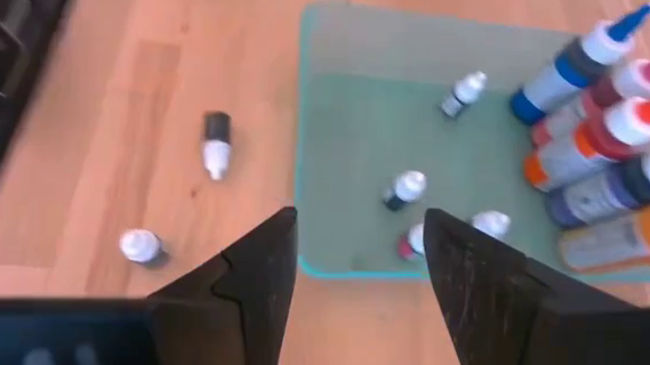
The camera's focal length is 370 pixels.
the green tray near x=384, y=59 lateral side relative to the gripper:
right
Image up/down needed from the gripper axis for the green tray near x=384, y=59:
up
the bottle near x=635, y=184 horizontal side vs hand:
right
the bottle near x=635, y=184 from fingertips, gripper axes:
17.9 cm right, 3.3 cm down, 11.3 cm forward
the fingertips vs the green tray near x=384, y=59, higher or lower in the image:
lower
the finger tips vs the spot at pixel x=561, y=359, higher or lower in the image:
higher
